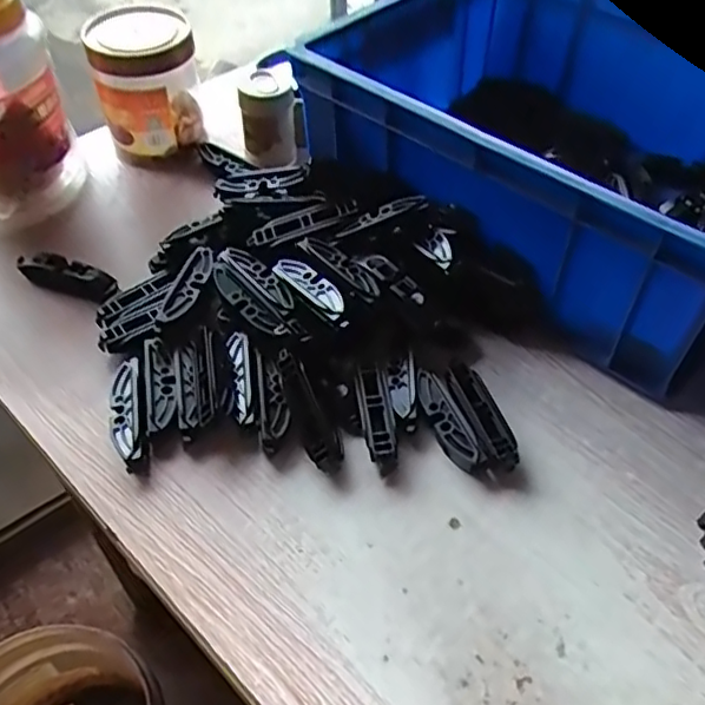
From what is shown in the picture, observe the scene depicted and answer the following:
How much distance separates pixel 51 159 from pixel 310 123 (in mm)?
219

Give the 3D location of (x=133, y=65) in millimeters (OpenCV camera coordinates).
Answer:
(-190, -250, 604)

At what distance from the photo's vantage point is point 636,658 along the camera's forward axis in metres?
0.34

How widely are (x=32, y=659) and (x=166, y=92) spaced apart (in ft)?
2.35

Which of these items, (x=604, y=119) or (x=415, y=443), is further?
(x=604, y=119)

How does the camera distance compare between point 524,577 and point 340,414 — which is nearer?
point 524,577

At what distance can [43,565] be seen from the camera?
3.769 ft

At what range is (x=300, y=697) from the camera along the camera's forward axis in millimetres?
331

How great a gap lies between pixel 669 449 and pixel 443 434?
0.14 metres

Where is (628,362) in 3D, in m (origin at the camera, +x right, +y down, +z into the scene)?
(0.176, 0.006, 0.442)

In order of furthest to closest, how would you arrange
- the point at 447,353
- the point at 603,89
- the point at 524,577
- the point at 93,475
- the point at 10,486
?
1. the point at 10,486
2. the point at 603,89
3. the point at 447,353
4. the point at 93,475
5. the point at 524,577

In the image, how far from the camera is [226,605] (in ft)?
1.17

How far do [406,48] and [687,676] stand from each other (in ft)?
1.60

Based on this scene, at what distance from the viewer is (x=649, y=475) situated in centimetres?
41.0

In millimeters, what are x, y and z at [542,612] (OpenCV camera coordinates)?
(98, 134, 359)

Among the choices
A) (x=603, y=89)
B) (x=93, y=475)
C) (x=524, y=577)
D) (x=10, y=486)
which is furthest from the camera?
(x=10, y=486)

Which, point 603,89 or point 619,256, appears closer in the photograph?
point 619,256

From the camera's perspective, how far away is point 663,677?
0.34 metres

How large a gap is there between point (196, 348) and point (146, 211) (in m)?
0.22

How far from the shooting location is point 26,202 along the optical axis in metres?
0.56

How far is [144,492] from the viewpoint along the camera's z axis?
0.41 m

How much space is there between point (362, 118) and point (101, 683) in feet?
2.86

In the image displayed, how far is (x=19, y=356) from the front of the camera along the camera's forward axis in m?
0.50
